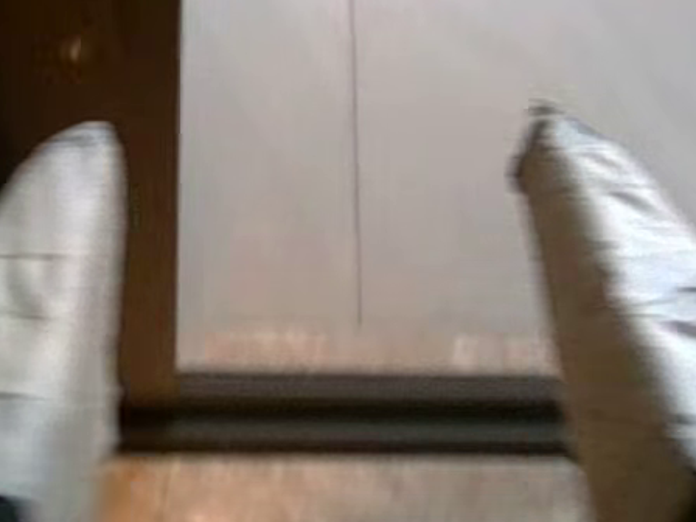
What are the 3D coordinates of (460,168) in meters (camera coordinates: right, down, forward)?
(0.136, -0.117, 1.295)

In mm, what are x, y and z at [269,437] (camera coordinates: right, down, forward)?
(-95, 202, 1163)

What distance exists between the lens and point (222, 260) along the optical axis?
1224mm

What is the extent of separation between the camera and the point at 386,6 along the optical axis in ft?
4.333

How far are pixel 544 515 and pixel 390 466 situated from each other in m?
0.180

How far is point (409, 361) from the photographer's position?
1.234 m

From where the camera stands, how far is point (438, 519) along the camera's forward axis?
3.810ft

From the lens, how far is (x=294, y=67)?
1284 mm

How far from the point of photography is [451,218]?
1280mm

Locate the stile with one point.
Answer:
[143, 24]

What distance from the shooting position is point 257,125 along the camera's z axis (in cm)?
126.2

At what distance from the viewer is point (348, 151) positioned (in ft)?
4.186
